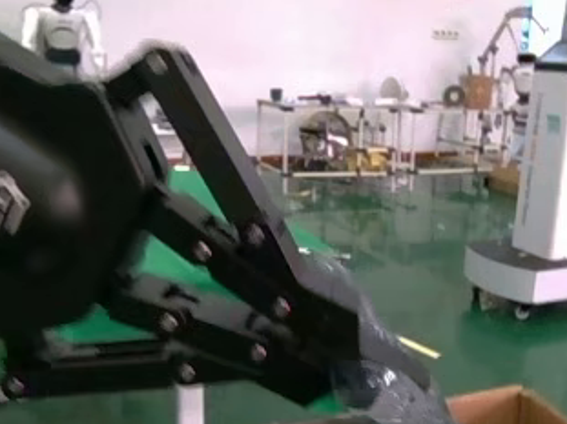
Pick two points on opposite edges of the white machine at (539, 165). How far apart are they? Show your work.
Physical span ≈ 96.2 cm
Edge pixels: (532, 77), (551, 302)
Span in the image = √((551 − 532)² + (302 − 77)²) = 226 px
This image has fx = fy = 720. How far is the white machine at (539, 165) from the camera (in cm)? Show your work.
Distance from the camera = focal length × physical span ÷ span in the image = 720 × 96.2 ÷ 226 = 306.5 cm
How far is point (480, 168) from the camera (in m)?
5.875
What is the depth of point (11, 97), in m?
0.185
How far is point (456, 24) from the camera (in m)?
5.942
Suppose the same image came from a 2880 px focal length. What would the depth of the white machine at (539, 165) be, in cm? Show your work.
Distance from the camera = focal length × physical span ÷ span in the image = 2880 × 96.2 ÷ 226 = 1225.9 cm
